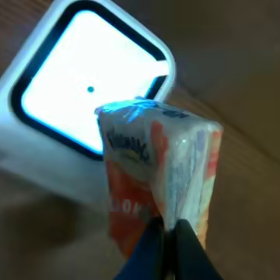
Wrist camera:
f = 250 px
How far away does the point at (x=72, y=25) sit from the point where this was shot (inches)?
About 6.1 in.
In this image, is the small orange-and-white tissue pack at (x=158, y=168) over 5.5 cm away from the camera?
Yes.
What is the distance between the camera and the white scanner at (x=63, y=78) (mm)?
About 155 mm.
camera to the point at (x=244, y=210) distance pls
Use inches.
About 11.1 in.
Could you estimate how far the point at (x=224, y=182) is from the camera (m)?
About 0.277 m.
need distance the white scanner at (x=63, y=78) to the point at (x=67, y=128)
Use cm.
About 3.0 cm.
